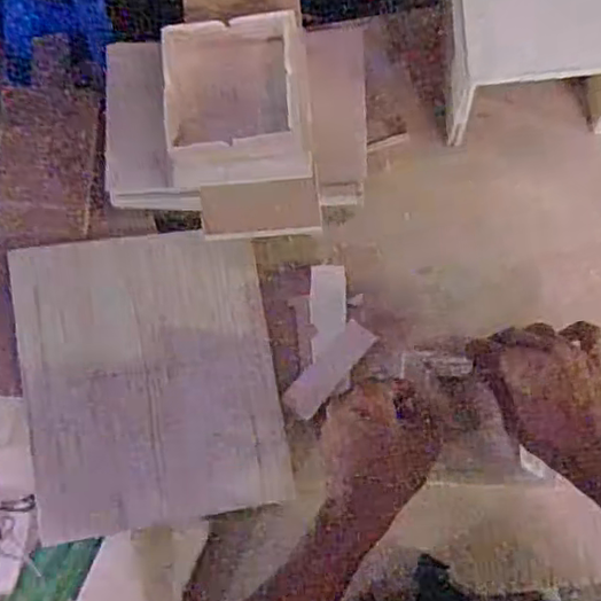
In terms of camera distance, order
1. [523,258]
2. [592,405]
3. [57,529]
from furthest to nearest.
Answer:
1. [523,258]
2. [57,529]
3. [592,405]

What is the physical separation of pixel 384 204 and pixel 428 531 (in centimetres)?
28.6

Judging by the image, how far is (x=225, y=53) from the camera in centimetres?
56.9

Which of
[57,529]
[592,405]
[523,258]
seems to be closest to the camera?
[592,405]

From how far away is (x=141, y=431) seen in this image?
575 mm

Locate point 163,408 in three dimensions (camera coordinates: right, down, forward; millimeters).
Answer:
(-115, 92, 582)

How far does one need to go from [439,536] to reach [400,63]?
1.404ft

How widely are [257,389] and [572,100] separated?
37.6cm

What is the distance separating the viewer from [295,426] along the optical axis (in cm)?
58.5

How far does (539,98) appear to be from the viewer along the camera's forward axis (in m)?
0.612

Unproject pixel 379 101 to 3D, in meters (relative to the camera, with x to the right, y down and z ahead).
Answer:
(0.073, -0.181, 0.657)

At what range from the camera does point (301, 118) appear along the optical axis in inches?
22.12

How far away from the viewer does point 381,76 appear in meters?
0.659

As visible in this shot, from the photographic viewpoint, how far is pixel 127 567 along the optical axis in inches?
22.48

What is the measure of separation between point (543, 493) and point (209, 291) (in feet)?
1.087

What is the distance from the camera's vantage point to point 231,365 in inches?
23.33

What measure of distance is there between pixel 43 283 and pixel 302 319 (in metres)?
0.218

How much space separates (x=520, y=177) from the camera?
608mm

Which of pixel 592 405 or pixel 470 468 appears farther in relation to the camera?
pixel 470 468

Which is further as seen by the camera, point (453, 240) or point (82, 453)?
point (453, 240)

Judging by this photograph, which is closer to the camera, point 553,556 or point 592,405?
point 592,405

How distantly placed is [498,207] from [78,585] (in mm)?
490

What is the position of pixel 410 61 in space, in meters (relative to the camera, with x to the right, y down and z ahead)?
(0.103, -0.221, 0.670)
